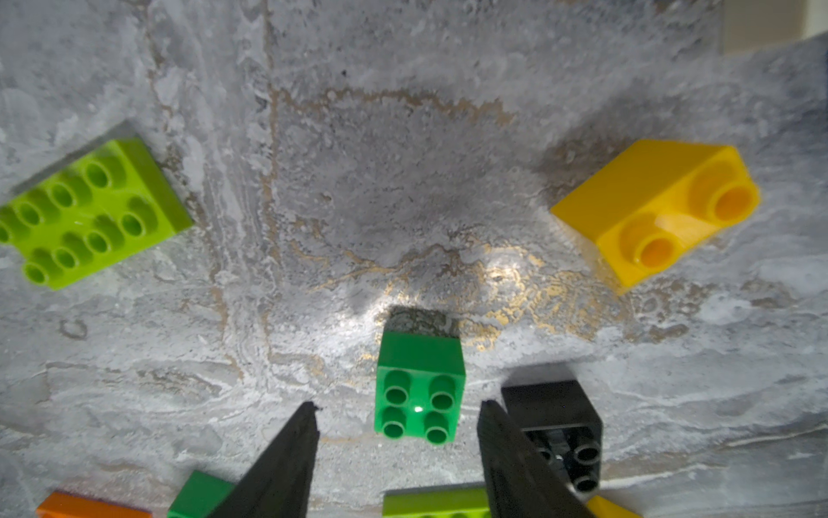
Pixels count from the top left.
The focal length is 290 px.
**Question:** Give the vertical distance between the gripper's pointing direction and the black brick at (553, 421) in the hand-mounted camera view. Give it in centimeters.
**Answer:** 1.3 cm down

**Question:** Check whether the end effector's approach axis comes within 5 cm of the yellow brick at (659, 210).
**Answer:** no

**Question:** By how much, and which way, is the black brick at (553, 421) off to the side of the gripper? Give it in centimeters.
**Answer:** 5.6 cm to the right

